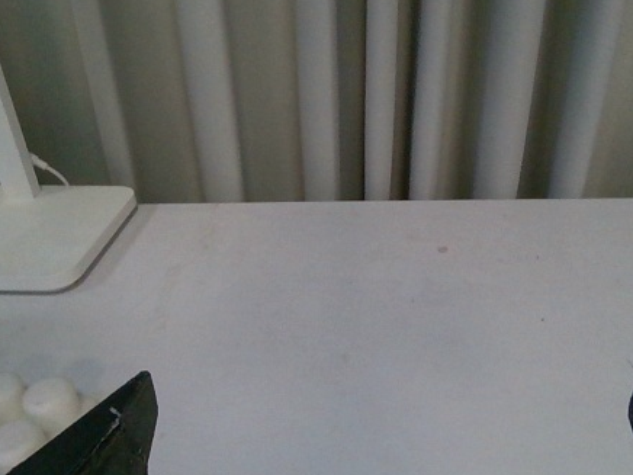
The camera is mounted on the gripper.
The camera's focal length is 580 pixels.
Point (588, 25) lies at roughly 20.4 inches from the camera.
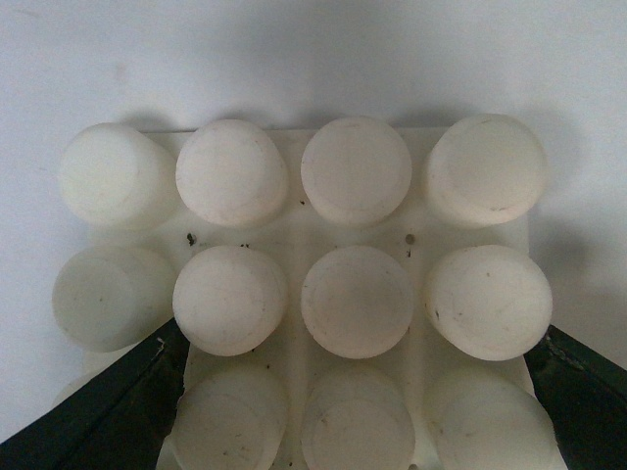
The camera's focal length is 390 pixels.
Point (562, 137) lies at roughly 4.6 inches from the camera.
